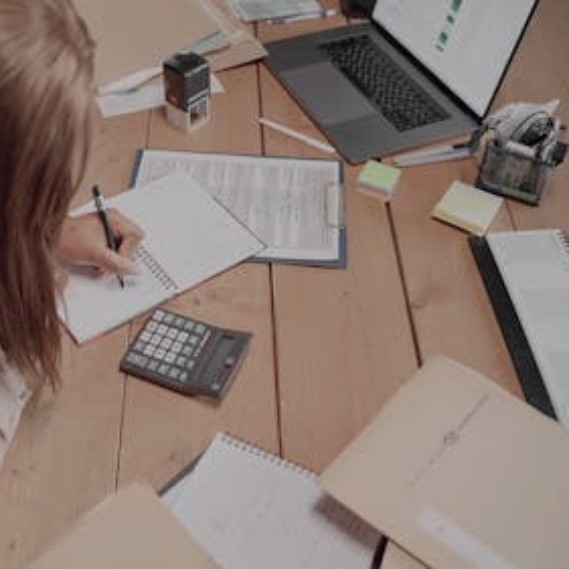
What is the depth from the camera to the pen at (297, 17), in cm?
151.8
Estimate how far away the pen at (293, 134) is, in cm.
126.9
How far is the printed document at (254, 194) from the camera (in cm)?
116.5
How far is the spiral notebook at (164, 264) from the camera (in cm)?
107.5
